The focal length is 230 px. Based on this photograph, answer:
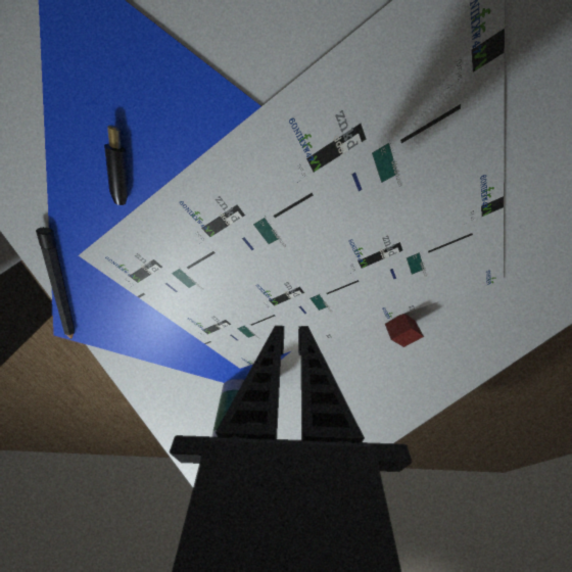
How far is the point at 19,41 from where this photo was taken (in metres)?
0.111

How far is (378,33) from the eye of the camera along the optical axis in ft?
0.351

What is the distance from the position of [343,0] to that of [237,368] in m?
0.326

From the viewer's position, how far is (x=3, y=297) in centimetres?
107.0

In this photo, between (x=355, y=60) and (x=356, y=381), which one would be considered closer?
(x=355, y=60)

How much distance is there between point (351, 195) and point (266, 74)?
8.2cm

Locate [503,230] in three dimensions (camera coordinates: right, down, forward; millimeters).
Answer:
(162, -41, 172)

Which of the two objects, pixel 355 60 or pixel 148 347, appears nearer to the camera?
pixel 355 60

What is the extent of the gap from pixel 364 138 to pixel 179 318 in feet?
0.737

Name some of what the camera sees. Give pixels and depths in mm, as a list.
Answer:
- pencil (55,277): 196 mm
- plug (116,167): 137 mm
- block (403,330): 225 mm

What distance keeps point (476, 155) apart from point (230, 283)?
195 millimetres

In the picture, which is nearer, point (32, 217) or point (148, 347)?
point (32, 217)

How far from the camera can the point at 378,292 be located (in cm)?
21.5

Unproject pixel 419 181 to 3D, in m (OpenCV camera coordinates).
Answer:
(0.086, -0.068, 0.150)

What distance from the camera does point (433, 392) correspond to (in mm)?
354

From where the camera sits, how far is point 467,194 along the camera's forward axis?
15.5 cm

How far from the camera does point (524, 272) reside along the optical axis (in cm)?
20.0

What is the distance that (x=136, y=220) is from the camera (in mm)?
169
